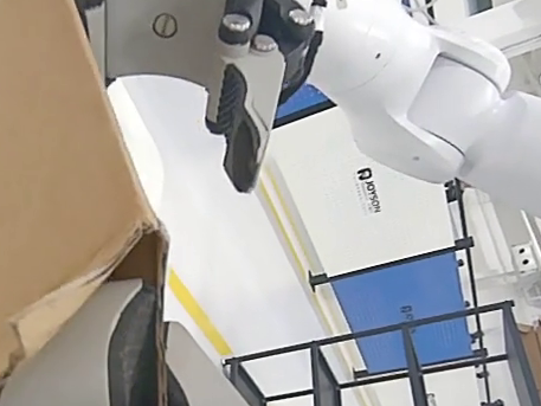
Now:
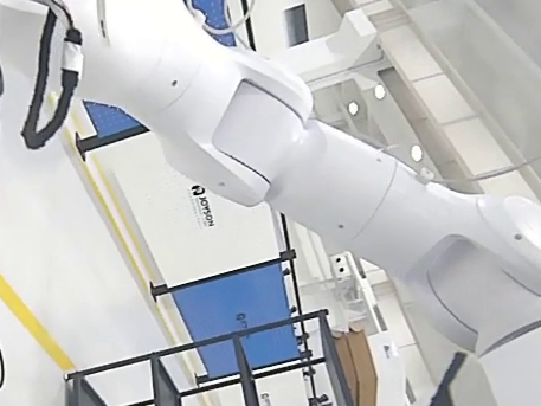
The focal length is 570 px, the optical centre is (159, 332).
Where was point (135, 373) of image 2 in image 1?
[294, 361]
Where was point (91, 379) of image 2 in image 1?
[249, 365]
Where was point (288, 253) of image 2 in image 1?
[464, 242]
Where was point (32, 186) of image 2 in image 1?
[195, 172]
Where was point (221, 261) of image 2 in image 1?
[387, 249]
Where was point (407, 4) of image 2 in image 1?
out of view
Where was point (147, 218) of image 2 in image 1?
[307, 205]
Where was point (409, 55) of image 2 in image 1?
out of view
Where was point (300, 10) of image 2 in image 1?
out of view
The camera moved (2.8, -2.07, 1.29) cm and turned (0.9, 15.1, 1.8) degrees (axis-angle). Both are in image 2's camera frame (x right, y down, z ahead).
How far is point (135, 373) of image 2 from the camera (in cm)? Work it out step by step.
Match in image 1: (294, 361)
Lens distortion: small
Without the rotation = (294, 361) rotated by (-0.9, -15.1, -1.8) degrees = (142, 367)
Parallax in x = 142 - 135 = 7 px, too small to triangulate
Estimated depth ≈ 312.3 cm
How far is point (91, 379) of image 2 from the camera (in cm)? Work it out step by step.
Match in image 1: (249, 365)
Lens distortion: small
Without the rotation = (249, 365) rotated by (-0.9, -15.1, -1.8) degrees = (99, 373)
Parallax in x = 99 - 91 = 8 px, too small to triangulate
Estimated depth ≈ 264.1 cm
